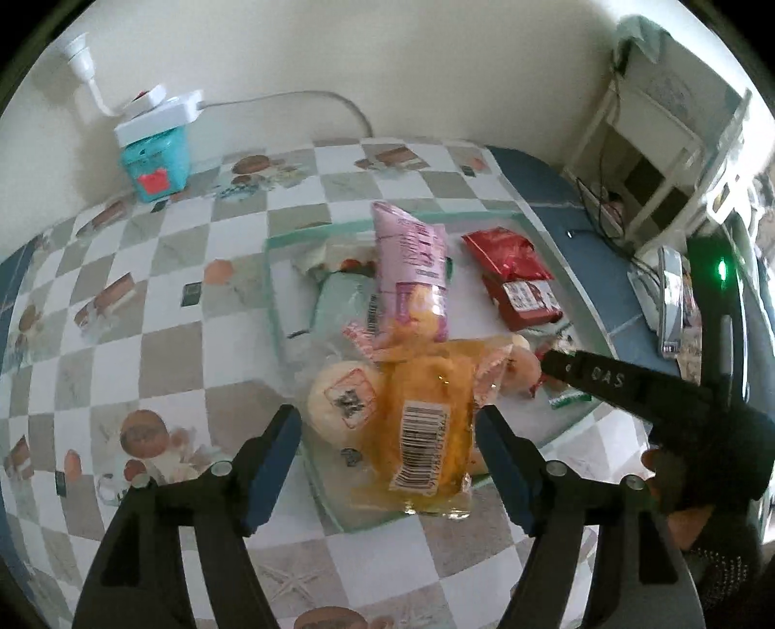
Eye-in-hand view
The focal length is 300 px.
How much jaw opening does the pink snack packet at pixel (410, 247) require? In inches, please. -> 1.8 in wide.
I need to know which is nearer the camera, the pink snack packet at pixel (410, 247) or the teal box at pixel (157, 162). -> The pink snack packet, by the look of it.
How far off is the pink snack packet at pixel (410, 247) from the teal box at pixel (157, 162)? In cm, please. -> Just about 32.1 cm.
